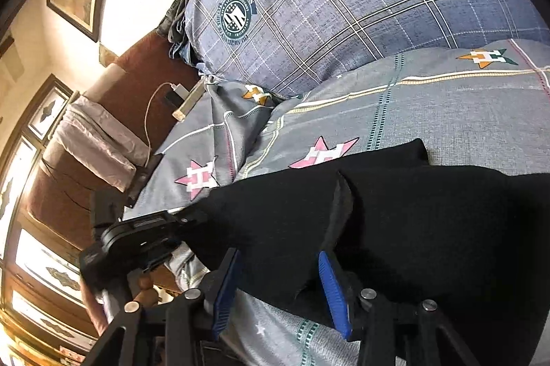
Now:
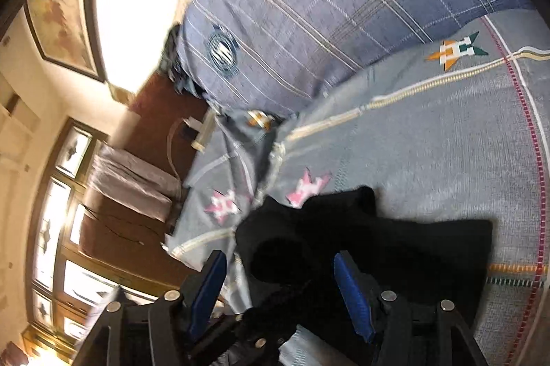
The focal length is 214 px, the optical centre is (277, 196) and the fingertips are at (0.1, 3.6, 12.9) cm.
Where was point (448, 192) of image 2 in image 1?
[504, 158]
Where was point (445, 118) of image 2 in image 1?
[487, 99]
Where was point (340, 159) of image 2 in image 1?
[371, 125]
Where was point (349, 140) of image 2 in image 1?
[379, 109]
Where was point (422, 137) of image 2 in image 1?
[466, 111]
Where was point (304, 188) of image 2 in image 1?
[317, 155]
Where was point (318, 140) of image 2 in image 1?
[332, 113]
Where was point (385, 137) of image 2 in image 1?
[424, 108]
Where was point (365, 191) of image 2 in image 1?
[421, 143]
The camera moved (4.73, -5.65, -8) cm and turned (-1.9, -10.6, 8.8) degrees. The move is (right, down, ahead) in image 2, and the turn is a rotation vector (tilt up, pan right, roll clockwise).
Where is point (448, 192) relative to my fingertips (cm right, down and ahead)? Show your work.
Match in image 1: (504, 158)
Lens distortion: too large to triangulate
Depth by eye ≈ 13.4 cm
Right of the camera ≈ 14.0 cm
Down from the camera ≈ -0.4 cm
Offset = (right, down, depth) - fingertips = (14.0, -0.4, 13.4) - (0.1, 3.6, 12.9) = (13.9, -4.0, 0.5) cm
Between the fingers? no
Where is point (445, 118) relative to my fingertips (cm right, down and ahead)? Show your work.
Match in image 1: (487, 99)
Lens distortion: too large to triangulate
Depth by eye ≈ 15.3 cm
Right of the camera ≈ 16.7 cm
Down from the camera ≈ -7.8 cm
Offset = (right, down, depth) - fingertips = (16.7, -7.8, 15.3) - (0.1, 3.6, 12.9) = (16.6, -11.4, 2.4) cm
Between the fingers? no
